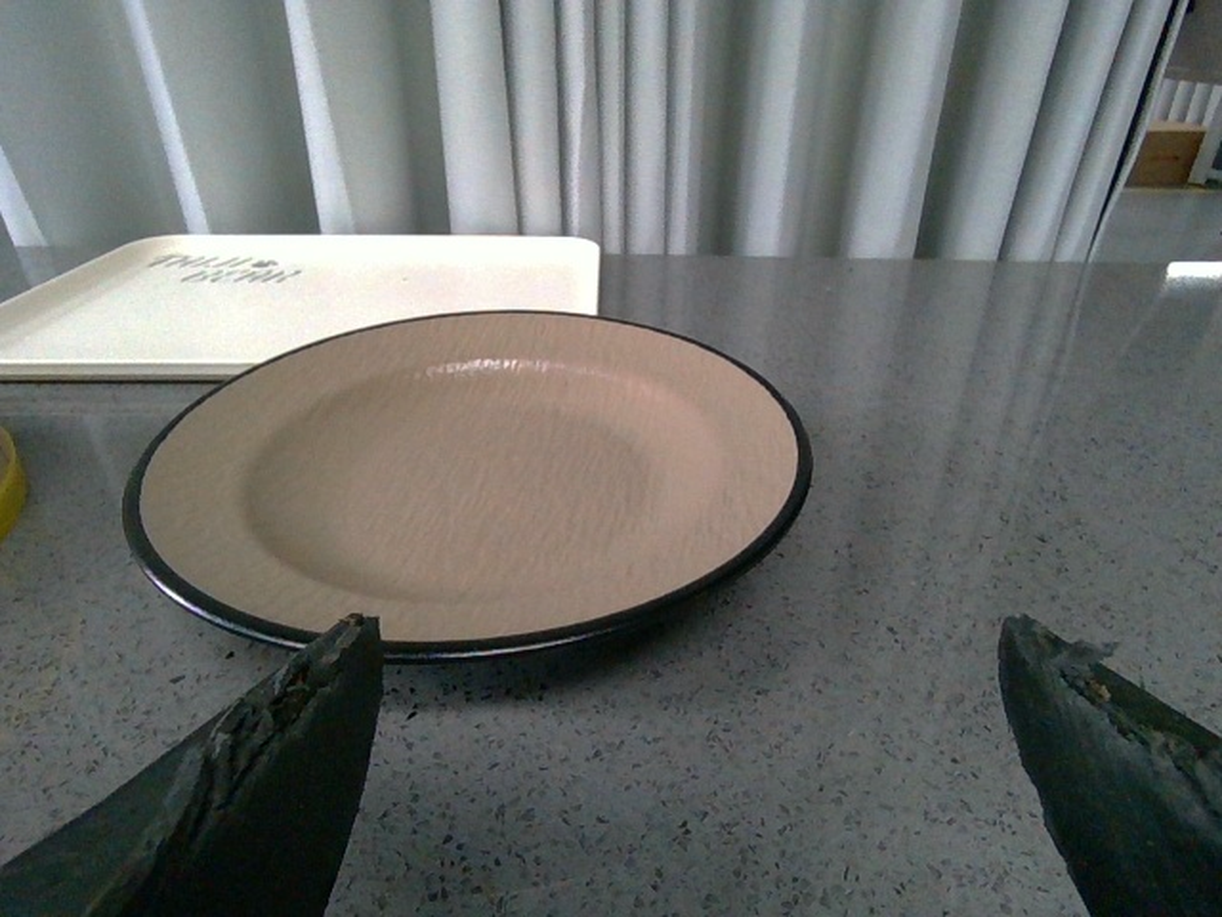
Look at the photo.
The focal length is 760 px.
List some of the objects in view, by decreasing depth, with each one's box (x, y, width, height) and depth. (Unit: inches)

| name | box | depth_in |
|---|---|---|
| white curtain | [0, 0, 1176, 260] | 24.6 |
| white tray | [0, 235, 600, 143] | 20.8 |
| yellow round object | [0, 428, 27, 111] | 12.2 |
| brown plate | [124, 311, 687, 350] | 11.6 |

